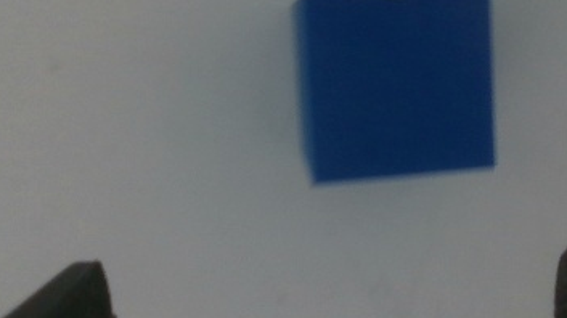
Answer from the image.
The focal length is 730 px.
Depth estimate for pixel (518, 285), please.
I'd say 9.9 inches.
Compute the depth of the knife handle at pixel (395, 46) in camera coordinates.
There isn't a knife handle in this view.
